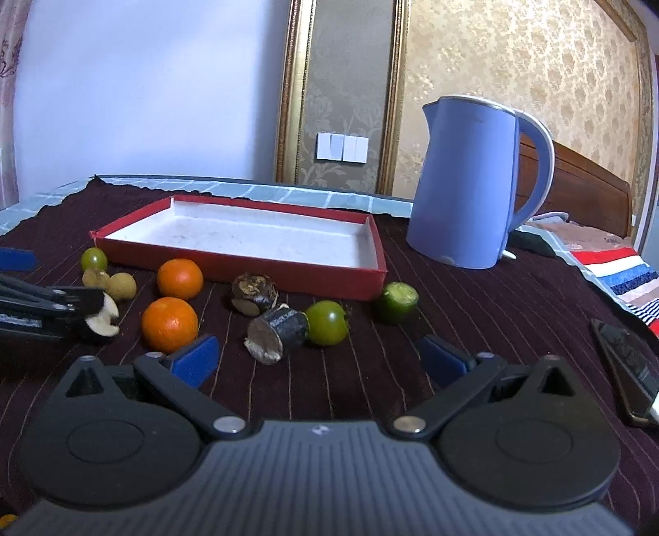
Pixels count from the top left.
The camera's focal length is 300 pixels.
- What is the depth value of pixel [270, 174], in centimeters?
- About 106.7 centimeters.
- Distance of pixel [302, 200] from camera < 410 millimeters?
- No.
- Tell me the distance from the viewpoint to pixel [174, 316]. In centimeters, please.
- About 19.3 centimeters.
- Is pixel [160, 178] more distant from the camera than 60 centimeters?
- Yes.
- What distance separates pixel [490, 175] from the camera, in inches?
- About 13.5 inches.
